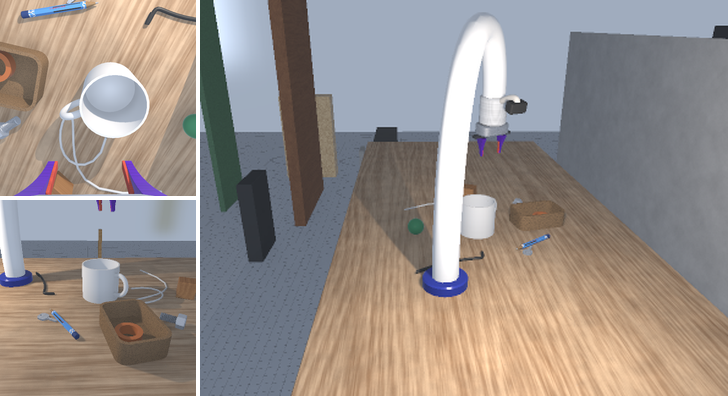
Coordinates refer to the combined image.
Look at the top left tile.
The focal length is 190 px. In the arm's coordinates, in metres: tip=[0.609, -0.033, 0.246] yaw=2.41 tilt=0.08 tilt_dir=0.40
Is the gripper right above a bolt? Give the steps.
Bolt: pixel (5, 127)
Where the gripper would land: (93, 86)
Gap right in the picture: about -0.149 m
Gap up in the picture: about -0.071 m
Picture right, in the arm's axes = (cos(yaw), sin(yaw)) = (cos(2.41), sin(2.41)) = (-0.744, 0.668)
Picture up, in the arm's axes = (-sin(yaw), cos(yaw)) = (-0.668, -0.744)
Move = gap right * picture right + gap up * picture up = -0.149 * (-0.744, 0.668) + (-0.071) * (-0.668, -0.744) = (0.158, -0.047) m
New position = tip + move = (0.609, -0.033) + (0.158, -0.047) = (0.767, -0.080) m
Distance to move = sqrt(0.158^2 + (-0.047)^2) = 0.165 m
Lined up (within 0.02 m)? 0.165 >= 0.02, so no
